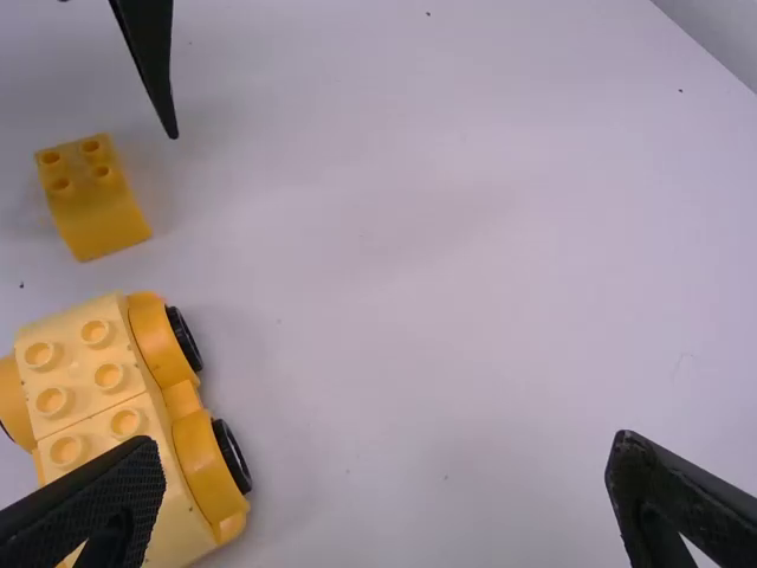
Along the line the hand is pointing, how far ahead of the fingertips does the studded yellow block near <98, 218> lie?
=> 4.6in
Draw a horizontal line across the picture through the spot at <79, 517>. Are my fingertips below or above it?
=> Above
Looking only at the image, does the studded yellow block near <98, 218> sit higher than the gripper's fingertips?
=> Yes
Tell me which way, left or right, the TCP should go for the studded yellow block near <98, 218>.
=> Left
